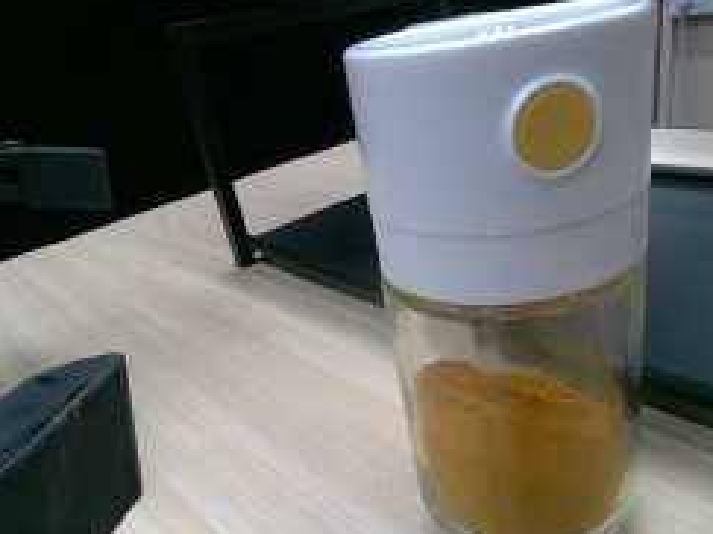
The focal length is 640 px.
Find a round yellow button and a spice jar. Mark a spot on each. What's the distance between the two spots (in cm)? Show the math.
Round yellow button: pixel (556, 124), depth ≈ 10.7 cm
Spice jar: pixel (500, 95), depth ≈ 10.5 cm
Offset in the image plane ≈ 1.1 cm
Depth offset = 10.7 - 10.5 = 0.2 cm
Distance = √(offset in the image plane² + depth offset²) = √(1.1² + 0.2²) = 1.1 cm
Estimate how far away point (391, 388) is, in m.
0.25
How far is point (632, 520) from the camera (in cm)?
17.5
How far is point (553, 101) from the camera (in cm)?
10.5
